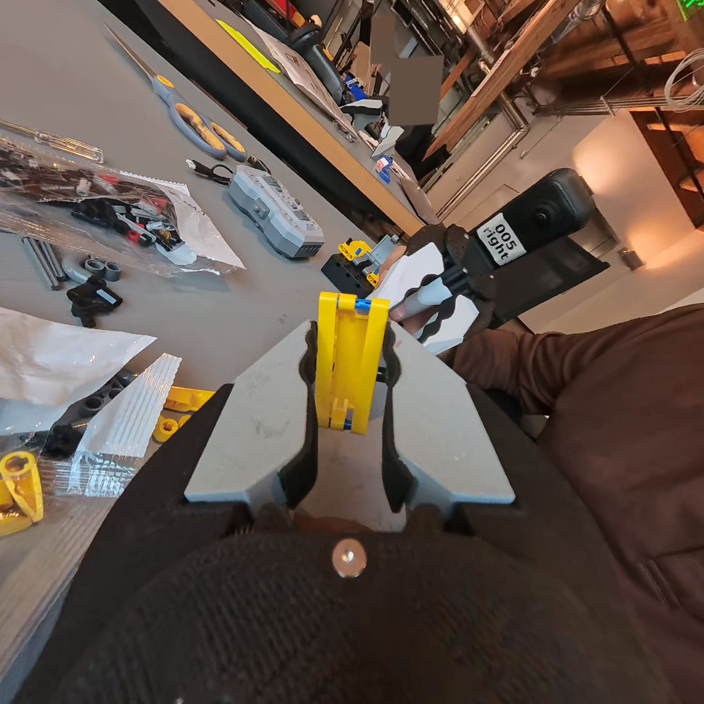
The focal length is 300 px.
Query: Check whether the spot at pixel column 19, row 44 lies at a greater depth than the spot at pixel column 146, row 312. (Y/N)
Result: Y
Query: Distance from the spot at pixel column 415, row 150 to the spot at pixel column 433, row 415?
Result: 127.3 inches
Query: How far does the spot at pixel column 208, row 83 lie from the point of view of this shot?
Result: 18.5 inches
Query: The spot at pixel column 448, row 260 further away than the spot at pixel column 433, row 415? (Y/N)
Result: Y
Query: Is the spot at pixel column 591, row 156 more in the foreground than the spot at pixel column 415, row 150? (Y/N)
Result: N
